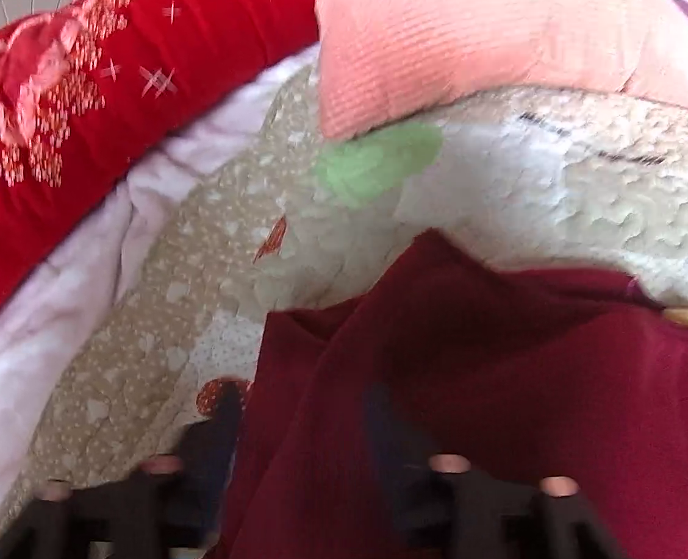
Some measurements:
**What distance separates the spot at pixel 163,355 from the spot at pixel 491,277? I need it in inches.**
about 7.2 inches

**Any idea how far the spot at pixel 47,187 is from the spot at pixel 519,147? I need it in inches.**
about 15.0 inches

**Which of the spot at pixel 416,481 or the spot at pixel 519,25 is the shorter distance from the camera?**
the spot at pixel 416,481

**Estimate the distance between the camera and the spot at pixel 519,147. I need it in inches.**
about 8.6 inches

